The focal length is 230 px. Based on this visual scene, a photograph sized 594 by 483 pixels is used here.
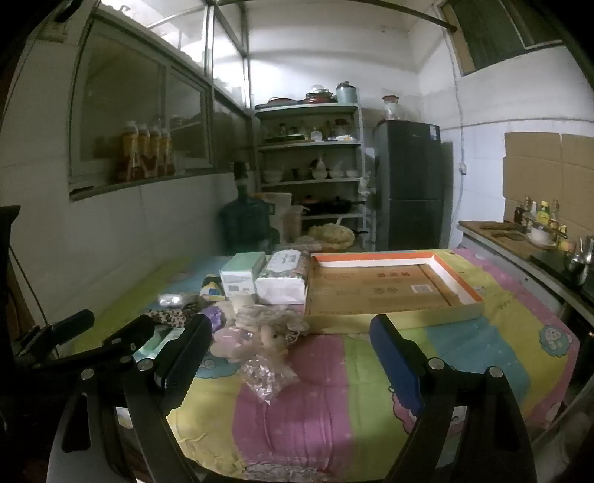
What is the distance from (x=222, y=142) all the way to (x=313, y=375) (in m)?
1.632

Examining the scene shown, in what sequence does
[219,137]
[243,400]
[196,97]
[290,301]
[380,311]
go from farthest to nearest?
[219,137] → [196,97] → [290,301] → [380,311] → [243,400]

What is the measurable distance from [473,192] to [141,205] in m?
2.241

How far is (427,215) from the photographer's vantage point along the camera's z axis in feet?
6.225

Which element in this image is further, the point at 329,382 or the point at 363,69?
the point at 363,69

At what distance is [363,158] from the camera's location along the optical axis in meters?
1.881

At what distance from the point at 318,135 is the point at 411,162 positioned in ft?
3.147

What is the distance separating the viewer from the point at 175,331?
0.961ft

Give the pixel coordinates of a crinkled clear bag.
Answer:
(267, 373)

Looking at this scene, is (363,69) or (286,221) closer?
(286,221)

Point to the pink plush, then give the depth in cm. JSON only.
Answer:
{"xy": [238, 340], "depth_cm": 27.7}

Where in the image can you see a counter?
(519,245)

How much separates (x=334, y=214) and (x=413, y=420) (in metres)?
2.081

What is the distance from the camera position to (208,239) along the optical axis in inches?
40.43

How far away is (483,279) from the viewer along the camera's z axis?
1.240 ft

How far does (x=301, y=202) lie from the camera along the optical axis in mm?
2193

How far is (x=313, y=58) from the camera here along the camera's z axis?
1844mm

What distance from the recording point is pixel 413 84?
1837mm

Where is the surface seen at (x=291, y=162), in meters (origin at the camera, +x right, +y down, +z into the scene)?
(-0.007, -0.915, 2.181)

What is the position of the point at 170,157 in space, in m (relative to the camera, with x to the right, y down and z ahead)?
(-0.438, -0.347, 0.689)
